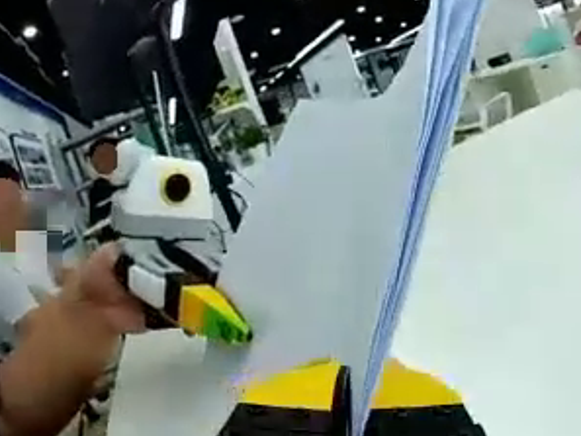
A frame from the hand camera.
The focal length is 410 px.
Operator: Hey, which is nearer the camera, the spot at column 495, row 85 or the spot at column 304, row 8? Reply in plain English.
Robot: The spot at column 495, row 85.
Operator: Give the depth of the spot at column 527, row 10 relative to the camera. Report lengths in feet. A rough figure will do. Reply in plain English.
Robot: Estimated at 15ft.
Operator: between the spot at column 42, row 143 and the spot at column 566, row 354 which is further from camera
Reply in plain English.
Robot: The spot at column 42, row 143 is the farther one.
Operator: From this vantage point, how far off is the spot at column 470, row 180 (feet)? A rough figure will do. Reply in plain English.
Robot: I'd say 2ft.
